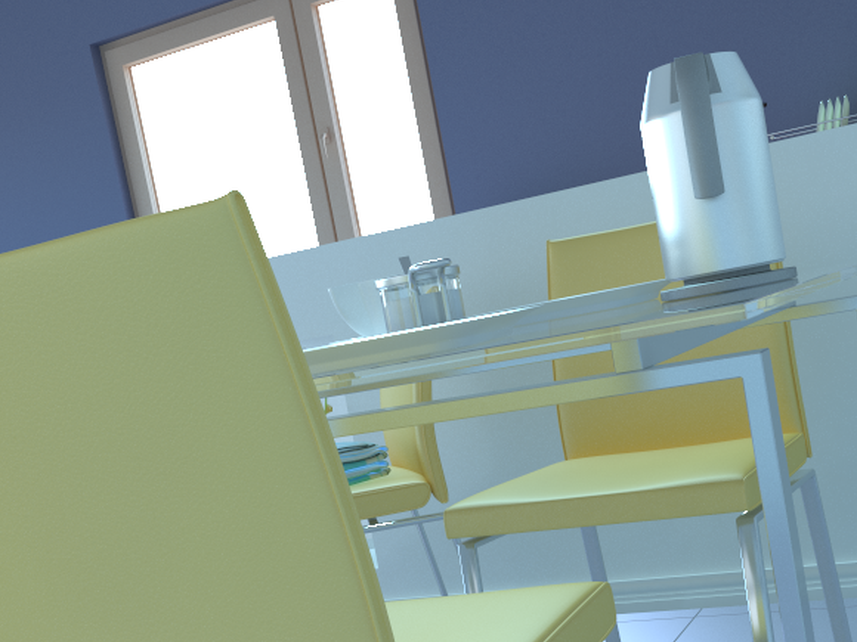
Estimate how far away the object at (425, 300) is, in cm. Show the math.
Endpoints: (381, 302), (461, 286)
Actual span: about 8.5 cm
Span in the image = sqrt((461 - 381)^2 + (302 - 286)^2) = 82 px
Focal length: about 1310 px
Distance = focal length * actual span / span in the image = 1310 * 8.5 / 82 = 135.8 cm
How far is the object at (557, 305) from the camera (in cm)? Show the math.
Endpoints: (464, 323), (661, 290)
Actual span: about 23.2 cm
Span in the image = sqrt((661 - 464)^2 + (323 - 290)^2) = 200 px
Distance = focal length * actual span / span in the image = 1310 * 23.2 / 200 = 152.0 cm
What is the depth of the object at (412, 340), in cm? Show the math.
Endpoints: (308, 365), (540, 320)
Actual span: about 20.3 cm
Span in the image = sqrt((540 - 308)^2 + (365 - 320)^2) = 236 px
Distance = focal length * actual span / span in the image = 1310 * 20.3 / 236 = 112.7 cm
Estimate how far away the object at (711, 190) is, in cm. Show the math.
Endpoints: (693, 54), (727, 289)
Actual span: about 23.3 cm
Span in the image = sqrt((727 - 693)^2 + (289 - 54)^2) = 237 px
Distance = focal length * actual span / span in the image = 1310 * 23.3 / 237 = 128.8 cm
